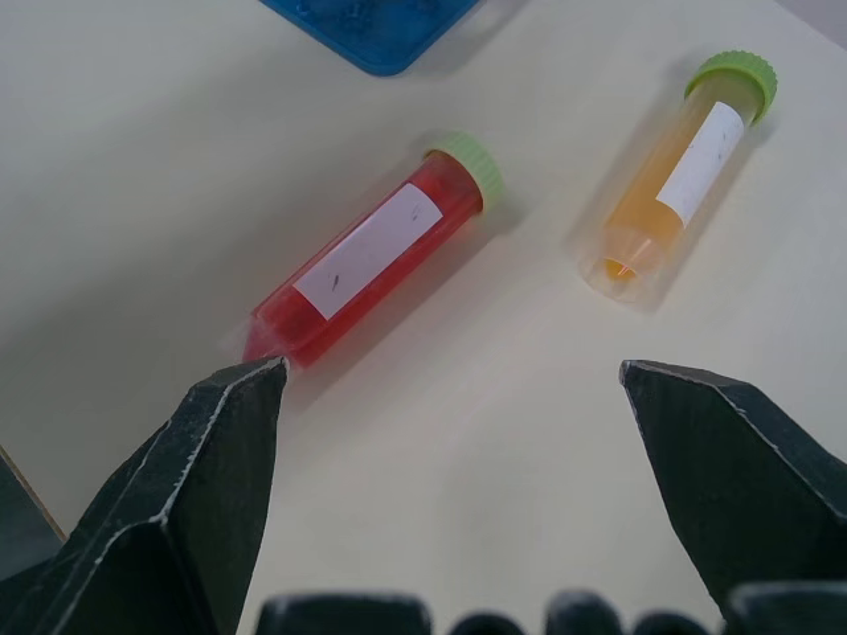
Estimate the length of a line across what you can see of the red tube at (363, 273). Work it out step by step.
Real size ≈ 2.8 cm
Edge pixels: (332, 239), (383, 295)
Apparent size = √((383 − 332)² + (295 − 239)²) = 76 px
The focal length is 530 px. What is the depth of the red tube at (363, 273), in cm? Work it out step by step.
Depth = focal length × real size / apparent size = 530 × 2.8 / 76 = 19.5 cm
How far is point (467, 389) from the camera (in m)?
0.20
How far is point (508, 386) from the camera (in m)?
0.20
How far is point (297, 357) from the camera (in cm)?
18.5
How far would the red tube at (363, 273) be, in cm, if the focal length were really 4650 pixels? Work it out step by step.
Depth = focal length × real size / apparent size = 4650 × 2.8 / 76 = 171.3 cm
